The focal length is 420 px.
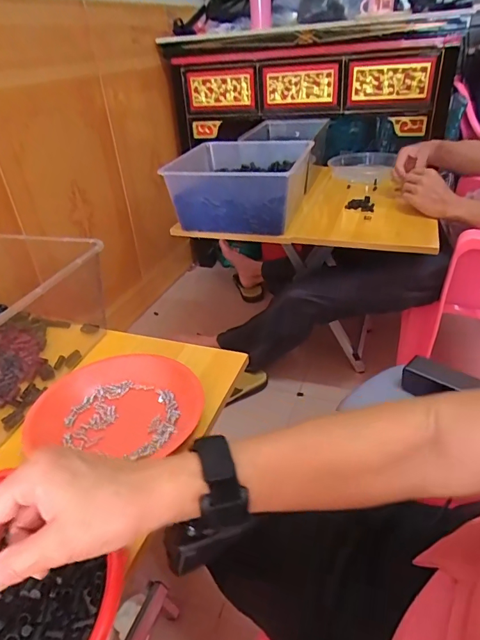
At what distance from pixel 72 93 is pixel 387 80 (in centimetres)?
95.2

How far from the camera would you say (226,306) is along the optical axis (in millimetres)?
1706

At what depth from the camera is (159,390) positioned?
0.53 m

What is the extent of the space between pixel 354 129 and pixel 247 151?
2.447 ft

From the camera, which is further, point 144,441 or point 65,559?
point 144,441

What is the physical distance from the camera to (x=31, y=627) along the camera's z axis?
298 mm

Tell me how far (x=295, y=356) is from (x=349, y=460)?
4.248 ft

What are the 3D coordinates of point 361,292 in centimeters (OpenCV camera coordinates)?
(28.5, -6.5, 98.7)

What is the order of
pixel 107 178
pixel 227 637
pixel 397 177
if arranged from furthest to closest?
pixel 107 178
pixel 397 177
pixel 227 637

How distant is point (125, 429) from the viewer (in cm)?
48.2

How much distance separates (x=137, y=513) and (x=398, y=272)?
84.9cm

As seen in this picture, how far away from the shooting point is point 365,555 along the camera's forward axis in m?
0.46

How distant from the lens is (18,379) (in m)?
0.57

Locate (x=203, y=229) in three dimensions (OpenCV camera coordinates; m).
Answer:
(-0.084, -0.211, 0.982)

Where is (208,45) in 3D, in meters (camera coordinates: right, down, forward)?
(-0.102, -0.882, 1.355)

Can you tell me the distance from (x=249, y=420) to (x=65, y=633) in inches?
34.81

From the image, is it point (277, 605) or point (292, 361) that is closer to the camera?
point (277, 605)

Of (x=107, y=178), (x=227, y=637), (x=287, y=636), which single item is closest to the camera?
(x=287, y=636)

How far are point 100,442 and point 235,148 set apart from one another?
34.08 inches

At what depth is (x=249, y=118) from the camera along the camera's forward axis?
153.6cm

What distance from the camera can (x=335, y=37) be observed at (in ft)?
4.38

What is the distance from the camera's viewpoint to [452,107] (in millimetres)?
1703

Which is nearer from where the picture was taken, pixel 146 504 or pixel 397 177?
pixel 146 504
